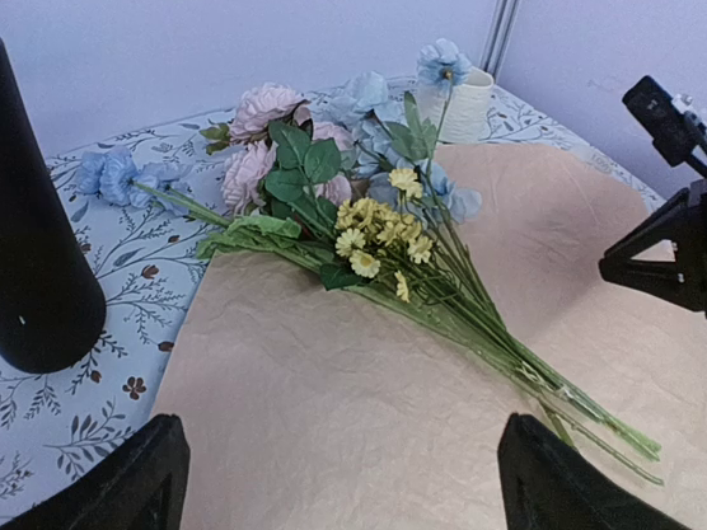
Q1. How would you describe where the pale blue bloom at (443, 65) is, relative to the fingers, on all three gripper axes? Reply in plain English.
A1. 106 mm to the right, 52 mm up and 401 mm forward in the gripper frame.

Q2. Is the robot's tool lined up with the green leaf at (322, 160), allowing 50 mm of error? (yes/no)
A2. Yes.

Q3. sideways offset the black vase vs gripper
Tell me briefly.
A3. Best guess: 177 mm to the left.

Q4. How far ahead of the fingertips, along the approach axis, is the black vase? Tell me briefly.
A4. Approximately 96 mm.

Q5. How far must the jaws travel forward to reach the level of the green leaf at (322, 160)? Tell me briefly.
A5. Roughly 285 mm.

